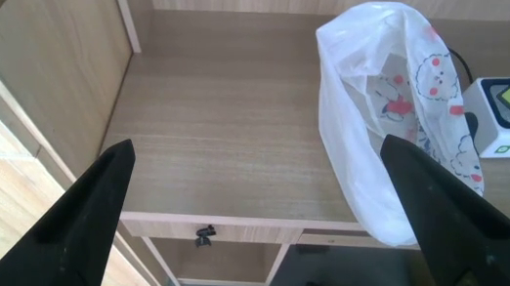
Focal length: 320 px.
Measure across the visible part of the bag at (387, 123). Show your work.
Physical size ≈ 19.0 cm
Edge pixels: (323, 140), (462, 104)
Size in pixels = √((462 − 323)² + (140 − 104)²) = 144 px
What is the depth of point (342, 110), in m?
0.389
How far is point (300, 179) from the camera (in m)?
0.448
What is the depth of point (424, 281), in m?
0.964
